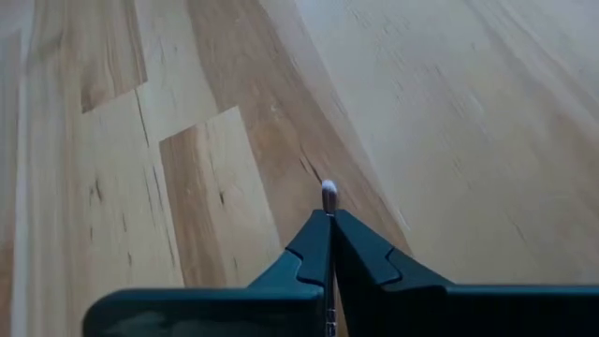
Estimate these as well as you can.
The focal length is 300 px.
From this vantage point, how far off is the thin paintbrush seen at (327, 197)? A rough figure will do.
0.12 metres
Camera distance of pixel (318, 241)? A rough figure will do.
0.08 metres
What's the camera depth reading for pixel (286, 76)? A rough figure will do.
0.14 metres
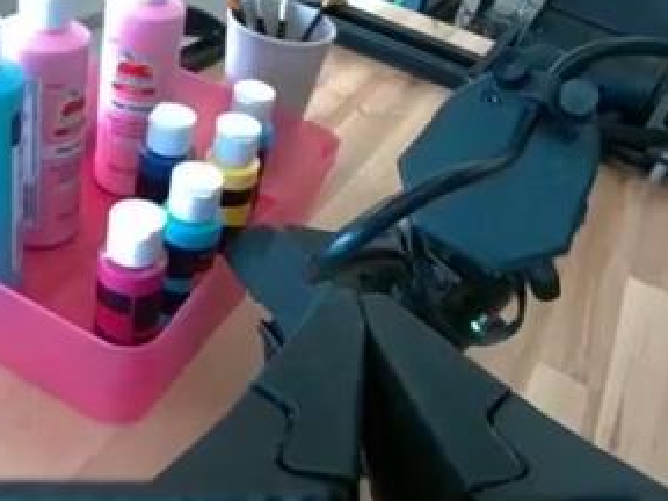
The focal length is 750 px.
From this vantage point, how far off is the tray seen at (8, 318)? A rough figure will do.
0.35 metres
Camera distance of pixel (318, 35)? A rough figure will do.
0.58 metres
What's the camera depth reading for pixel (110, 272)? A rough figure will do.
0.35 metres
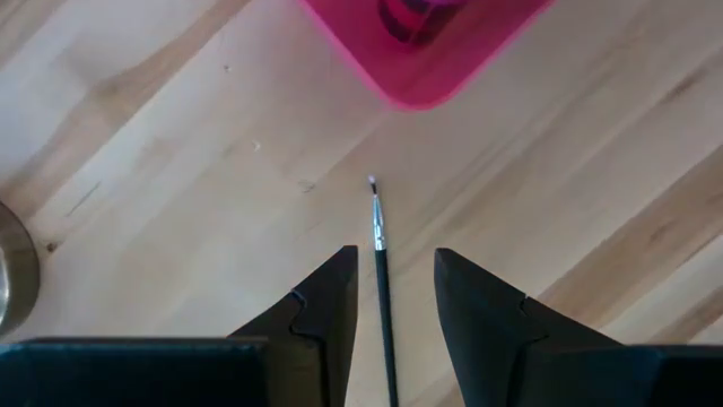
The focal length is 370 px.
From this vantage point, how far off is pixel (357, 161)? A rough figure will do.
0.20 metres
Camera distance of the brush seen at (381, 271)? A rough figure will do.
0.21 metres
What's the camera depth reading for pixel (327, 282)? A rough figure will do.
0.08 metres
